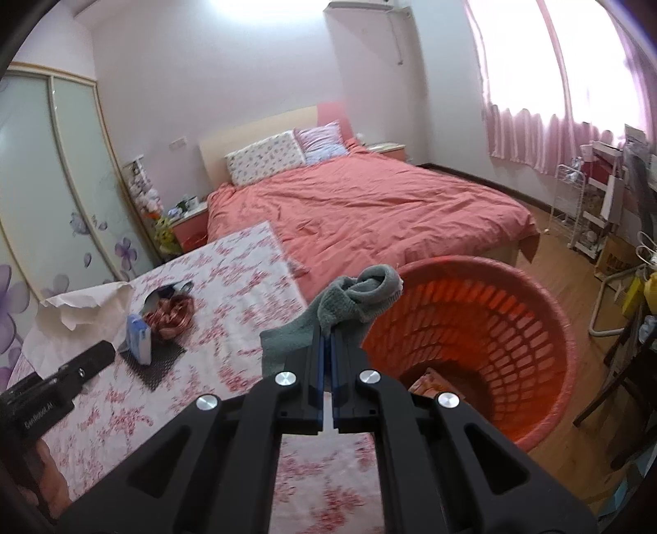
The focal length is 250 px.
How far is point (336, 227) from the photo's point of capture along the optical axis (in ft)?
3.443

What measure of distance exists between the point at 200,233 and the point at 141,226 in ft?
2.501

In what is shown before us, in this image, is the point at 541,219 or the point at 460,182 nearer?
the point at 460,182

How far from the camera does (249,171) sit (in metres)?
2.045

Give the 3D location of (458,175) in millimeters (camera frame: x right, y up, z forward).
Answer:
(1574, 1108, 2582)

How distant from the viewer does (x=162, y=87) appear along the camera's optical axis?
1.562 meters

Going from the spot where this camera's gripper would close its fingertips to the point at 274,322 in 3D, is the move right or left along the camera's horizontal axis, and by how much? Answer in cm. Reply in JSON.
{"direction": "left", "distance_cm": 6.5}

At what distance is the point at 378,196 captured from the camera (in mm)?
1256

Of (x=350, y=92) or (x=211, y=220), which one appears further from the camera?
(x=350, y=92)

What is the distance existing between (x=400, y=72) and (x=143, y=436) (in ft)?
11.299

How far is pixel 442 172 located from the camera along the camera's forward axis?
9.233ft

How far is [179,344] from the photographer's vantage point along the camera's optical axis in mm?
296

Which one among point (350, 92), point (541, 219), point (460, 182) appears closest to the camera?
point (460, 182)

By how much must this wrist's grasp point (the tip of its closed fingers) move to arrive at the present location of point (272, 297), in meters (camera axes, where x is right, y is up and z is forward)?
(-0.076, -0.003, 0.212)

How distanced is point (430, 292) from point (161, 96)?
107.65 inches

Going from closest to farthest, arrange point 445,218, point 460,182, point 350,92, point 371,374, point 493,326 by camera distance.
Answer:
point 371,374 → point 493,326 → point 445,218 → point 460,182 → point 350,92

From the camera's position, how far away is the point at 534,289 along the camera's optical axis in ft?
0.803

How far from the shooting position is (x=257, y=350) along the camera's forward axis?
270 mm

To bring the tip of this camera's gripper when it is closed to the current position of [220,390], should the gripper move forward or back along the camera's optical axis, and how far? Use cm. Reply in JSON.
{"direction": "forward", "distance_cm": 10.1}

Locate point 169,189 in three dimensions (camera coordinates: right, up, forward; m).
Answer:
(-1.580, 0.790, 2.089)

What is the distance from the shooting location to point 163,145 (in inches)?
73.23

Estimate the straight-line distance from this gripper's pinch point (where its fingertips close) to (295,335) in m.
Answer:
0.022

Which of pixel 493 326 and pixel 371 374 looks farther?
pixel 493 326

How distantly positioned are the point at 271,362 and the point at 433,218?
3.086 ft

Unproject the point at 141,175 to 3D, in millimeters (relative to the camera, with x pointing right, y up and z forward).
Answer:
(-1728, 866, 1759)

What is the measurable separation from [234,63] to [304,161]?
1.296 m

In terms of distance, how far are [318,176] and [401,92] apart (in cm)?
181.9
